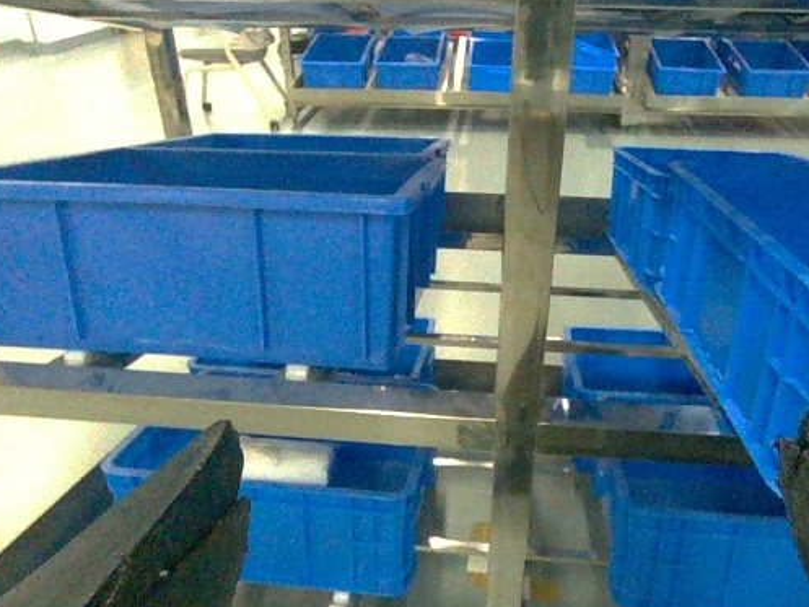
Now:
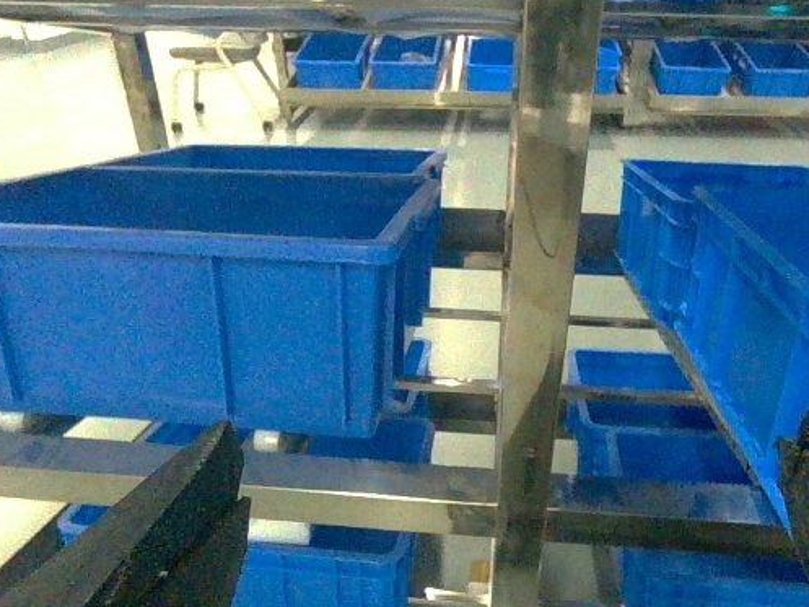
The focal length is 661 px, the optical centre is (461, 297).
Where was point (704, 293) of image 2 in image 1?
[678, 254]
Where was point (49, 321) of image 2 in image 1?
[112, 268]
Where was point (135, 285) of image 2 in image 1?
[188, 235]
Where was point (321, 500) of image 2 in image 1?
[343, 418]
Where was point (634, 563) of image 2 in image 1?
[619, 502]
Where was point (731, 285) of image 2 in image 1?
[700, 242]
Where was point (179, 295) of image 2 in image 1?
[226, 244]
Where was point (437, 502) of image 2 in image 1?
[443, 418]
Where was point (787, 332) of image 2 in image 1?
[740, 273]
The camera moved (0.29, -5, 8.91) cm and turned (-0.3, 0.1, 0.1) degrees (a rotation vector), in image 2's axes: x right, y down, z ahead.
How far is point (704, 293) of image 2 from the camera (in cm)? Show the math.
Same point in image 1: (678, 254)
Lens distortion: small
Corrected for the turn = (678, 254) rotated by (0.3, -0.1, -0.1) degrees = (677, 250)
Shift in y = 250 - 293 = -43 px
Pixels from centre = 250 - 297 = -47 px
Depth = (focal length * move down - pixels from centre * move ahead) / shift = (661 * (-5) - (-47) * 8.91) / (-43) = (-3305 - (-418.77)) / (-43) = -2886.23 / (-43) = 67.1 cm
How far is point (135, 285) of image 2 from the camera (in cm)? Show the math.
Same point in image 1: (188, 235)
Lens distortion: small
Corrected for the turn = (188, 235) rotated by (0.3, -0.1, -0.1) degrees = (186, 232)
Shift in y = 232 - 285 = -53 px
Pixels from centre = 232 - 297 = -65 px
Depth = (focal length * move down - pixels from centre * move ahead) / shift = (661 * (-5) - (-65) * 8.91) / (-53) = (-3305 - (-579.15)) / (-53) = -2725.85 / (-53) = 51.4 cm
